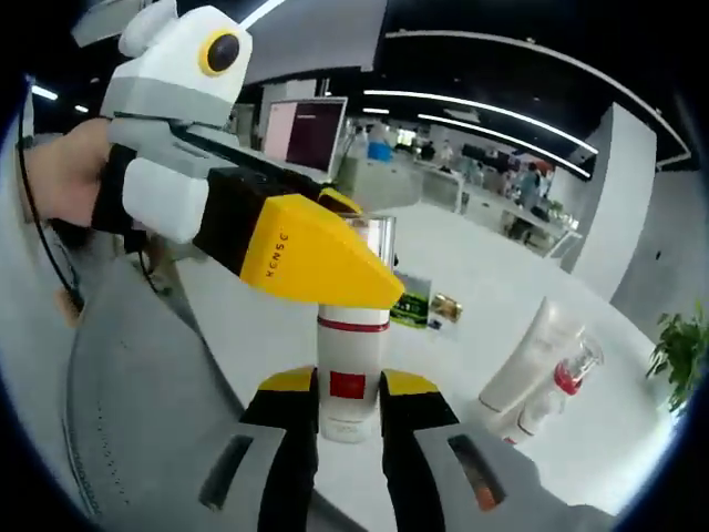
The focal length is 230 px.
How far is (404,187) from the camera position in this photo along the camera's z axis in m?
2.554

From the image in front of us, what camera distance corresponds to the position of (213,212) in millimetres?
61

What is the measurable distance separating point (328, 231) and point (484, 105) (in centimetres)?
503.6

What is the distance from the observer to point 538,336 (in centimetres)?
16.3

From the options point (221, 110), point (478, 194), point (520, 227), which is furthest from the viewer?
point (520, 227)

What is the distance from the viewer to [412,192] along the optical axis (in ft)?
8.224

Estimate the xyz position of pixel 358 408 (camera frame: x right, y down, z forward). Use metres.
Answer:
(0.004, 0.067, 0.097)

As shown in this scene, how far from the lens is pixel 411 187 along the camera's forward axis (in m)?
2.497

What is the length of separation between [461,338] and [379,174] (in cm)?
270.8

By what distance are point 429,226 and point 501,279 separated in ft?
1.165

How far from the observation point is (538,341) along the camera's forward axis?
16.3cm

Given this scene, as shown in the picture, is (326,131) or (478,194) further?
(478,194)

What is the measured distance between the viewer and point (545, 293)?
54.5 centimetres

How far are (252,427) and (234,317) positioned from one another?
0.313 metres

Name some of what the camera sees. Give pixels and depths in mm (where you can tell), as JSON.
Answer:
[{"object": "red collar", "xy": [564, 382]}, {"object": "red square label", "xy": [350, 382], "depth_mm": 95}, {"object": "white squeeze tube", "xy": [534, 354], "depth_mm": 167}, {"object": "clear glass-like cap", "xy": [372, 235]}, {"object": "table", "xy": [476, 299], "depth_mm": 467}]

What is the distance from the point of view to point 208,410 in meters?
0.194

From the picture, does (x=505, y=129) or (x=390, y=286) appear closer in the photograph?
(x=390, y=286)

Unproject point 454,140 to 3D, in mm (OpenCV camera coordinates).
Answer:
(2265, -2753, 4230)
